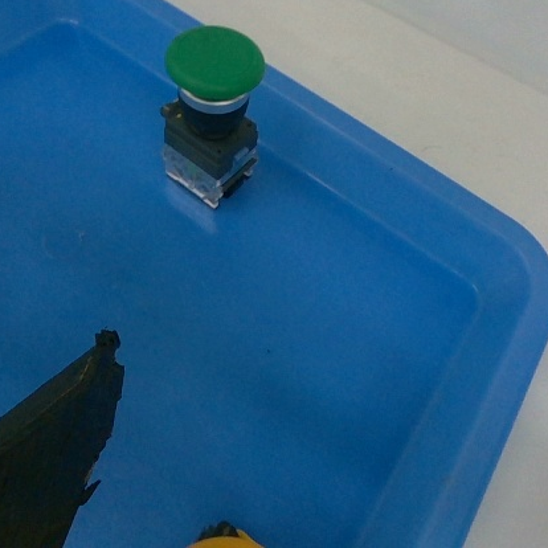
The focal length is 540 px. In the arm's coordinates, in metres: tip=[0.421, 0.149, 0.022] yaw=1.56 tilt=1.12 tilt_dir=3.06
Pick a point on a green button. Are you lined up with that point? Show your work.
Green button: pixel (215, 60)
Spot straight below the gripper: (265, 482)
Offset right in the image ≈ -0.034 m
Offset up in the image ≈ 0.131 m
Image right, in the arm's axes = (cos(yaw), sin(yaw)) = (cos(1.56), sin(1.56)) = (0.011, 1.000)
Image up, in the arm's axes = (-sin(yaw), cos(yaw)) = (-1.000, 0.011)
Move = offset right * image right + offset up * image up = -0.034 * (0.011, 1.000) + 0.131 * (-1.000, 0.011) = (-0.131, -0.033) m
New position = tip + move = (0.421, 0.149) + (-0.131, -0.033) = (0.290, 0.116) m
Distance to move = sqrt((-0.131)^2 + (-0.033)^2) = 0.135 m
Lined up (within 0.02 m)? 0.135 >= 0.02, so no
